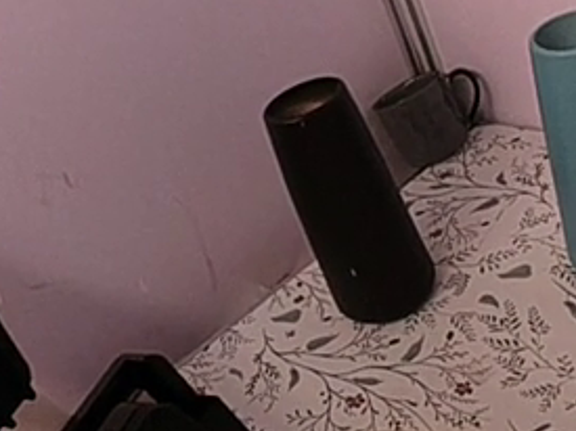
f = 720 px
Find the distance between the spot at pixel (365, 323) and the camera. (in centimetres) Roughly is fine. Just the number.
65
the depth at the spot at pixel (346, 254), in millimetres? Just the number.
601
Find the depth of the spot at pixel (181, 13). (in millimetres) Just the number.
698
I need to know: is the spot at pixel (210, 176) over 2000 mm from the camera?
no
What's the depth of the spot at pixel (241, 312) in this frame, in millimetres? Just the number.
816
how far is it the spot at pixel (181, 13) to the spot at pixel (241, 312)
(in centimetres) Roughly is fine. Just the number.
34
